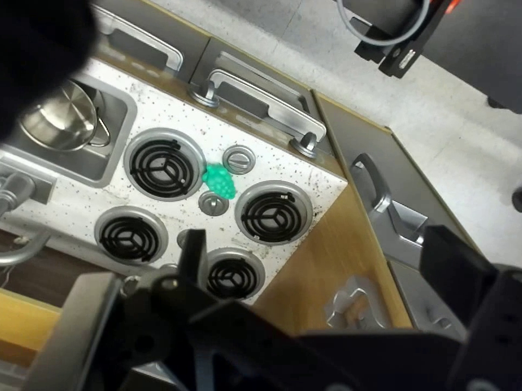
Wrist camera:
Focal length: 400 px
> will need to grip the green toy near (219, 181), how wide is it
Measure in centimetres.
4 centimetres
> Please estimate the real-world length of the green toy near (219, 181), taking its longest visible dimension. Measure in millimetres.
69 millimetres
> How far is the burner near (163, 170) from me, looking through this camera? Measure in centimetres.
65 centimetres
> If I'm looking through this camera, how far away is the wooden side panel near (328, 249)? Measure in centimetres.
64 centimetres
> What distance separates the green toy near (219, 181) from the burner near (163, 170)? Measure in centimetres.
10 centimetres
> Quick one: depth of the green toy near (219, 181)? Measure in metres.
0.63 metres
